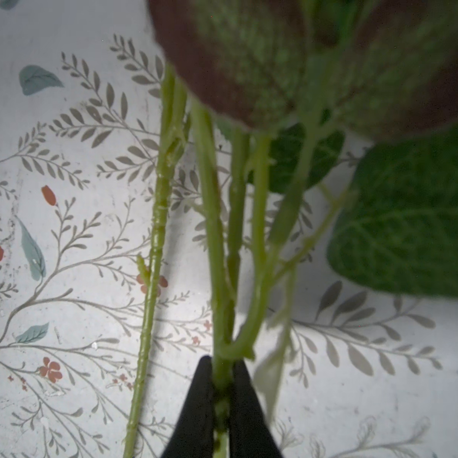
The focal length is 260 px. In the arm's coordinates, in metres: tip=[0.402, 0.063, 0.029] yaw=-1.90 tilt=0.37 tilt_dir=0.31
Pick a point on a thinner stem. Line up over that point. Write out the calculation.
Thinner stem: at (156, 237)
Spot straight below the gripper: (226, 371)
Offset right in the image ≈ -0.036 m
Offset up in the image ≈ 0.041 m
Image right, in the arm's axes = (cos(yaw), sin(yaw)) = (cos(-1.90), sin(-1.90)) = (-0.323, -0.946)
Image up, in the arm's axes = (-sin(yaw), cos(yaw)) = (0.946, -0.323)
Move = offset right · image right + offset up · image up = -0.036 · (-0.323, -0.946) + 0.041 · (0.946, -0.323) = (0.050, 0.021) m
Goal = tip + move = (0.402, 0.063) + (0.050, 0.021) = (0.452, 0.084) m
Length of the move = √(0.050² + 0.021²) = 0.054 m
Already lined up (within 0.02 m)? 0.054 ≥ 0.02, so no
